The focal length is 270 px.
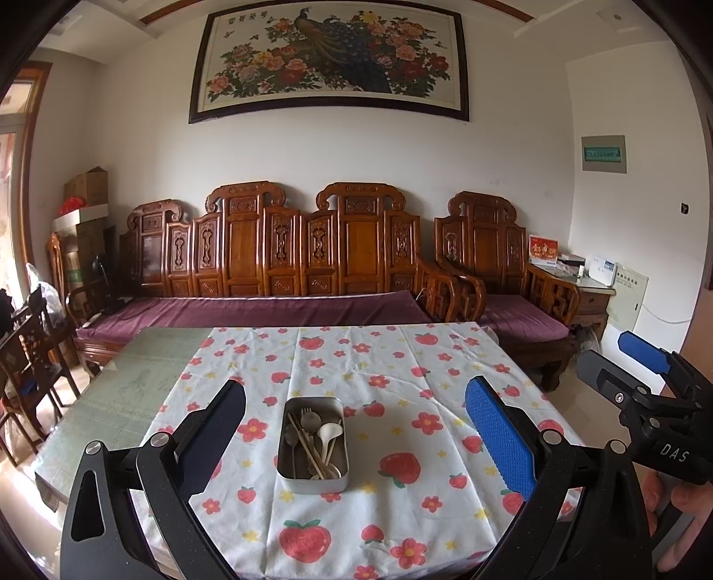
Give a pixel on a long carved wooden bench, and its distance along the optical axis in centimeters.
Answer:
(285, 263), 154.1 centimeters

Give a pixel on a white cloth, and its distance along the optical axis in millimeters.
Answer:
(400, 370), 738 millimeters

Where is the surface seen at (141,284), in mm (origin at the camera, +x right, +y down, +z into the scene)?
(-1487, -129, 1469)

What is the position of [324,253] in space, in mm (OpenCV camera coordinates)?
(-180, -285, 1549)

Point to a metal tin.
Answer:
(313, 444)

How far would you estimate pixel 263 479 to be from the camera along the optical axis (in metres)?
0.404

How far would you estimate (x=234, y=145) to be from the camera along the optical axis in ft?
4.452

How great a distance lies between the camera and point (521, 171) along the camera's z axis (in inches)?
59.46

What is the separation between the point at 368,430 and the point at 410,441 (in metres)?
0.091

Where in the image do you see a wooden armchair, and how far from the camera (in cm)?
(503, 277), 163.1 cm

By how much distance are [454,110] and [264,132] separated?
1192 millimetres

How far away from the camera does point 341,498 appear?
0.382 m

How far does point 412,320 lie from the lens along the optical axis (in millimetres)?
1265

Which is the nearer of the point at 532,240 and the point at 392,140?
the point at 392,140

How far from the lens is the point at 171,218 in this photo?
143.6 cm

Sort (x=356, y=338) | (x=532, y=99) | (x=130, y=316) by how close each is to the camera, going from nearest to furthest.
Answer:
(x=356, y=338), (x=130, y=316), (x=532, y=99)

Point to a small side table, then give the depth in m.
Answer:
(588, 290), 1.230 m

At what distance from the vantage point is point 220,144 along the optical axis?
134.2cm

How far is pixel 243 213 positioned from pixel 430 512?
163.3 centimetres

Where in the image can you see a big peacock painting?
[329,58]

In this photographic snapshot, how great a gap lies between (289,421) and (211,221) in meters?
1.418

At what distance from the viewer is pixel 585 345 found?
138.5 centimetres
